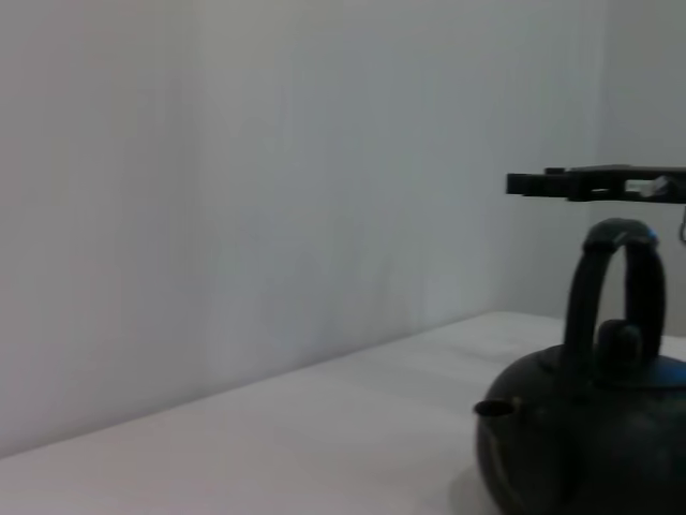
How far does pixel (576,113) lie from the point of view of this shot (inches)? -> 35.6
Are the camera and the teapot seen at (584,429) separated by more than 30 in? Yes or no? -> No
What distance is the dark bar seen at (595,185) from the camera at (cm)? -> 43.9
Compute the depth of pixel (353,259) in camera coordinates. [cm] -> 63.8
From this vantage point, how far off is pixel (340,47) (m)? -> 0.583
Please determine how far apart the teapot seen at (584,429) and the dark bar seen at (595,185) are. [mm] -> 204
